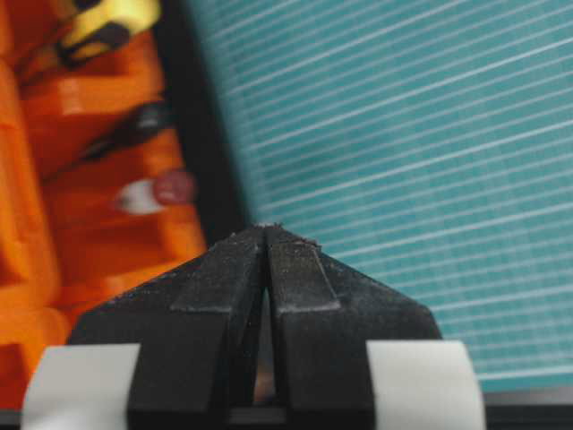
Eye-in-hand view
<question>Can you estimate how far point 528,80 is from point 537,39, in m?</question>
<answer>0.027 metres or so.</answer>
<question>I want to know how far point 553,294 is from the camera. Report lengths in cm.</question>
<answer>Around 37.0 centimetres.</answer>
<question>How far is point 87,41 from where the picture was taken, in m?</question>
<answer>0.318 metres, roughly.</answer>
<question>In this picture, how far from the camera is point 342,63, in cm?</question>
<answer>It's 43.4 centimetres away.</answer>
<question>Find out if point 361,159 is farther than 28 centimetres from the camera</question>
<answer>Yep</answer>
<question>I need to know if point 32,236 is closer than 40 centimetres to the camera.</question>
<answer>Yep</answer>
